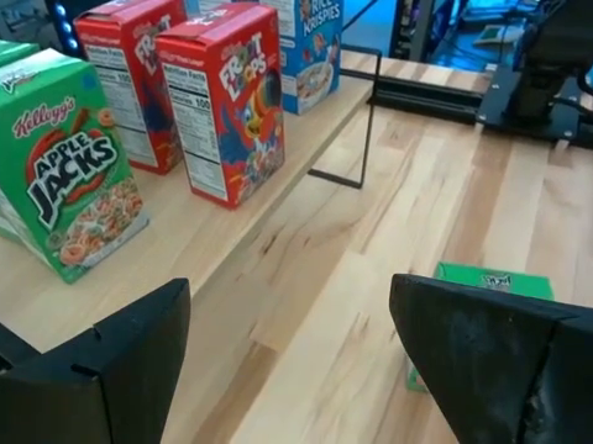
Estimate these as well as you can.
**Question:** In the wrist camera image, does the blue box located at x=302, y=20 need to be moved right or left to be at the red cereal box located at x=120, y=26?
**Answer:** left

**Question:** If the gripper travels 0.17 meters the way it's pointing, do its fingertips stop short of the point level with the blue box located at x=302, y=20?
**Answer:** Yes

